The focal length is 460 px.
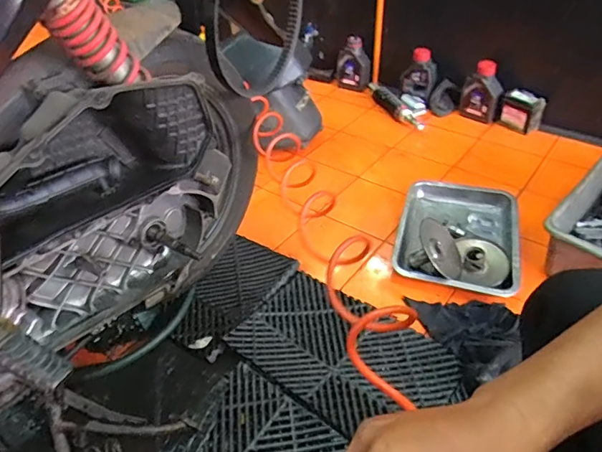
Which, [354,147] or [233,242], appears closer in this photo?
[233,242]

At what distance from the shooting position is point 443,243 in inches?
39.68

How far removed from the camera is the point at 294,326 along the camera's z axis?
3.064 feet

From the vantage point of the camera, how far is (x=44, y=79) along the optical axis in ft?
1.90

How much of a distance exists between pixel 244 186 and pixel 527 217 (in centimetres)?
77.3

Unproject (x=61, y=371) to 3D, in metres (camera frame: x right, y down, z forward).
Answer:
(-0.209, 0.127, 0.403)

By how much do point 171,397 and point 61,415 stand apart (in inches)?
6.84

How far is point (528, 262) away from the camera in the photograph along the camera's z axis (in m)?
1.10

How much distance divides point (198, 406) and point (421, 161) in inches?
37.39

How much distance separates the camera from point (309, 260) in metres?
1.19

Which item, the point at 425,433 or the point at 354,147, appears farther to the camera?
the point at 354,147

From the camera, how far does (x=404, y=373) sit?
84.6cm

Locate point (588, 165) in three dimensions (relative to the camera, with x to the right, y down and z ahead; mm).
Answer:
(825, -174, 1328)

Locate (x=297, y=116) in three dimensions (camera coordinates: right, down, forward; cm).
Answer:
(-1.2, -33.3, 140.6)

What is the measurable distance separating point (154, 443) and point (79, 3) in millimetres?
641

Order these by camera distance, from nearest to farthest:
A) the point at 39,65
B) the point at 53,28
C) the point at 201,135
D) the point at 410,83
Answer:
the point at 53,28, the point at 39,65, the point at 201,135, the point at 410,83

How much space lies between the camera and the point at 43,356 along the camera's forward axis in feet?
1.36

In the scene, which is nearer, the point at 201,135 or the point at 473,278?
the point at 201,135

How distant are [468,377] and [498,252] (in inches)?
13.24

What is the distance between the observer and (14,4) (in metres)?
0.41

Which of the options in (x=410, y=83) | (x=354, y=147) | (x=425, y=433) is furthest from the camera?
(x=410, y=83)

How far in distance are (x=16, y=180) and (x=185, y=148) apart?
226mm

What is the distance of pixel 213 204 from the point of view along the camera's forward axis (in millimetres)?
788
